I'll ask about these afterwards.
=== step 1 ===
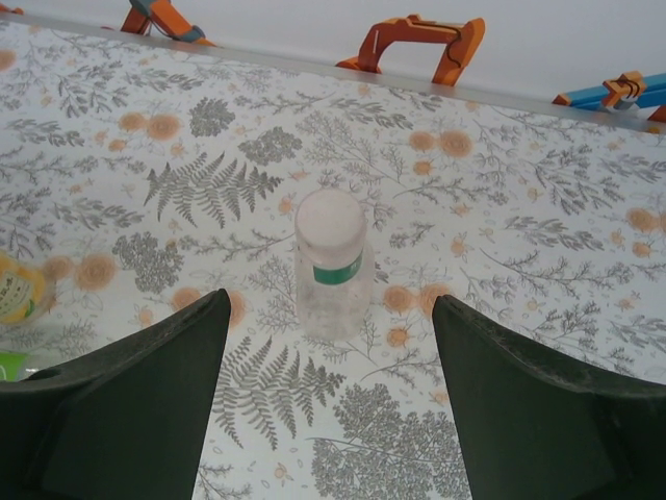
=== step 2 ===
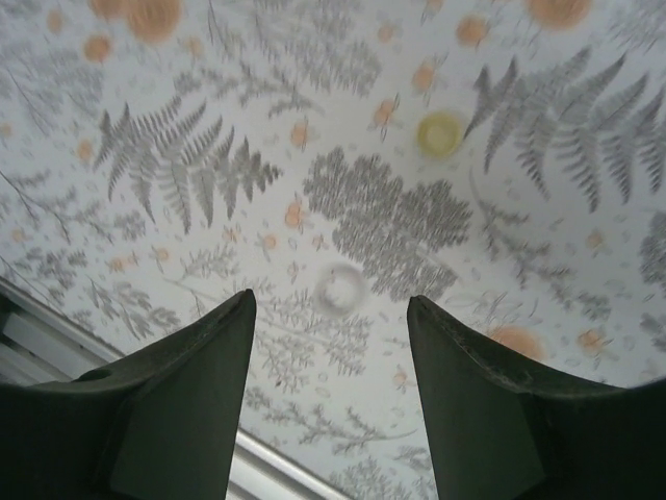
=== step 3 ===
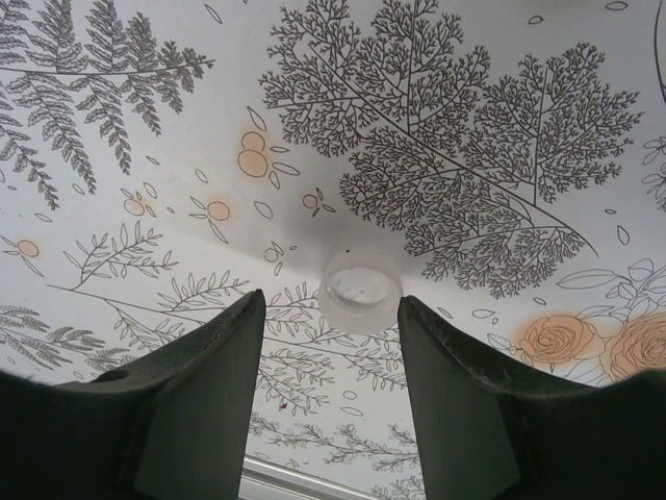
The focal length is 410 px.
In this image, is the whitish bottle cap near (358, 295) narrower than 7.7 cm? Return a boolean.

true

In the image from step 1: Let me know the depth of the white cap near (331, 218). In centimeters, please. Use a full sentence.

The estimated depth of the white cap near (331, 218) from the camera is 22.9 cm.

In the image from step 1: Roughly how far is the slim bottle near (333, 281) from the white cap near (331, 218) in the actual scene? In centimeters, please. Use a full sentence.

The distance from the slim bottle near (333, 281) to the white cap near (331, 218) is 4.9 cm.

